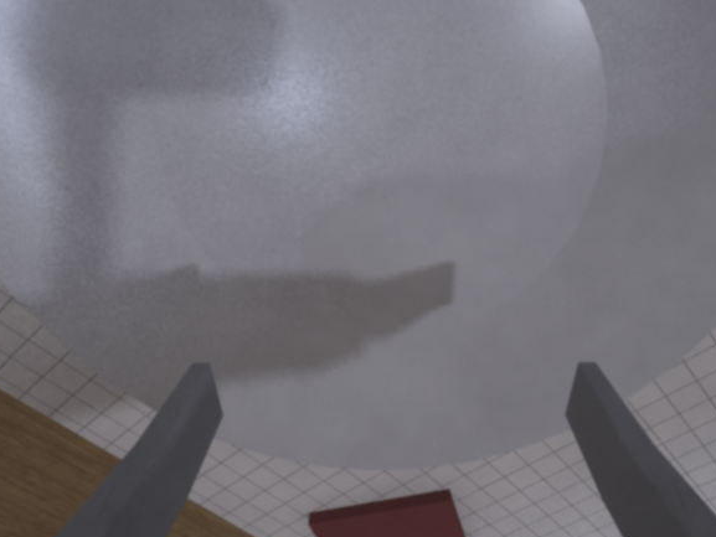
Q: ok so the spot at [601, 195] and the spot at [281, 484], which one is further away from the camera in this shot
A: The spot at [281, 484]
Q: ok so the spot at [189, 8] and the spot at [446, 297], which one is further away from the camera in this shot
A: The spot at [446, 297]
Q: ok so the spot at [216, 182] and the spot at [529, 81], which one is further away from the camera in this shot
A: The spot at [216, 182]
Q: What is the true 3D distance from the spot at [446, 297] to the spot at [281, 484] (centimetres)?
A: 13.9 cm
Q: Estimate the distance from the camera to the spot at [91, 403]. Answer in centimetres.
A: 21.1 cm
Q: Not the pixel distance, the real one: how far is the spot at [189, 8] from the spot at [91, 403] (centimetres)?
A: 17.3 cm
